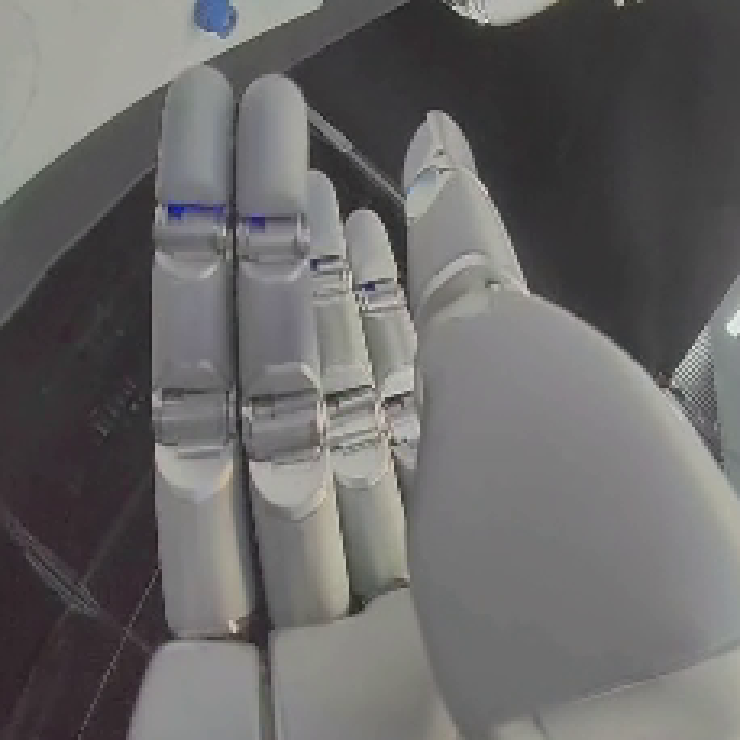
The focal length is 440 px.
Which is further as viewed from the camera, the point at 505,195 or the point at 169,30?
the point at 505,195

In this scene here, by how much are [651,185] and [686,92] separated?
194 millimetres

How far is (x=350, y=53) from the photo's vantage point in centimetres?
89.7

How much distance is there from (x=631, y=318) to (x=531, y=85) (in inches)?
20.29

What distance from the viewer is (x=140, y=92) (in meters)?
0.230

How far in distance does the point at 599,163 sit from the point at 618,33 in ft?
0.777

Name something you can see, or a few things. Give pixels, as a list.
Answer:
- dark tabletop (27, 515)

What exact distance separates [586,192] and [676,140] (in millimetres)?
236

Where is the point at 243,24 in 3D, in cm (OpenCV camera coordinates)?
(-10.4, -19.6, 28.2)

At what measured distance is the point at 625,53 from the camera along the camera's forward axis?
2.306ft

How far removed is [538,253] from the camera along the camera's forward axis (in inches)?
36.99

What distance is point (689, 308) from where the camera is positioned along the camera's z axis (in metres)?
0.874

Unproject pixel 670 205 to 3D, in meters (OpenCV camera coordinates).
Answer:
(0.670, -0.298, 0.796)

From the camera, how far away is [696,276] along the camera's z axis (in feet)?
2.752

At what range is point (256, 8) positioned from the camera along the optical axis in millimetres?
283

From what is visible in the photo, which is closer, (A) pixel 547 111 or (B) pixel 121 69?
(B) pixel 121 69

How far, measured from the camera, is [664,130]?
0.738 meters
